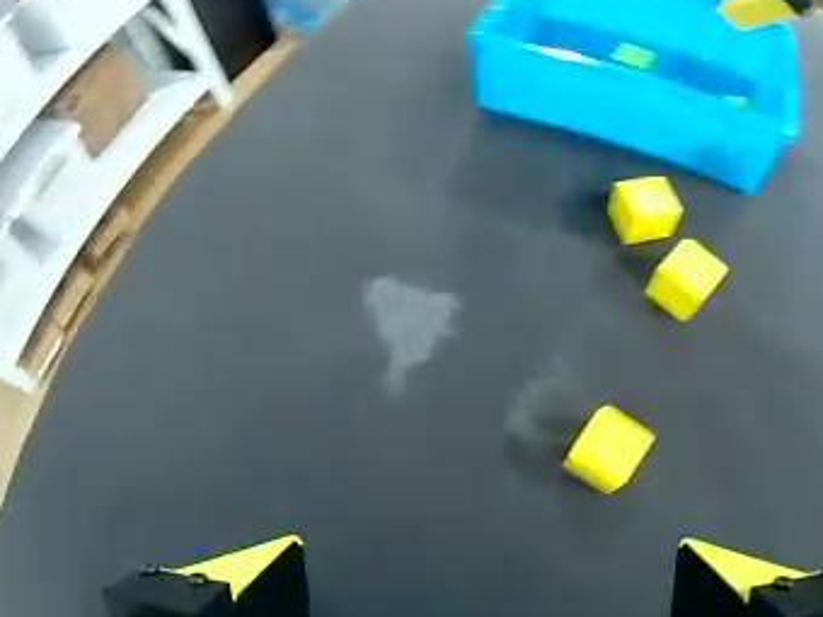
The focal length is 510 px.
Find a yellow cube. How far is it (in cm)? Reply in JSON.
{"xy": [606, 453], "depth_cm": 23.8}
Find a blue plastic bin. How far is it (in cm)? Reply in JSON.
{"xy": [574, 10], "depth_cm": 38.4}
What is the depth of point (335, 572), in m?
0.248
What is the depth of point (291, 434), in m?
0.275
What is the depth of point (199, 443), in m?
0.273
